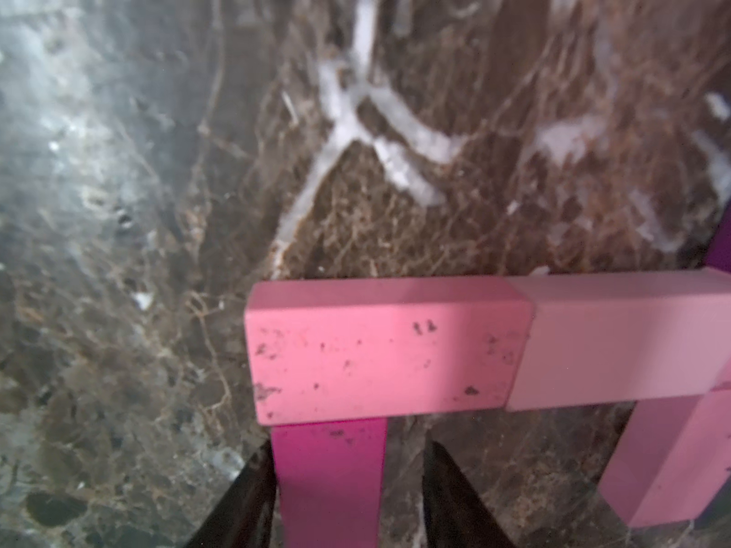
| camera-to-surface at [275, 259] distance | 70 mm |
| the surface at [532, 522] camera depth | 133 mm |
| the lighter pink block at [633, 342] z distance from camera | 78 mm |
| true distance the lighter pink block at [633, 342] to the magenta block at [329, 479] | 82 mm |
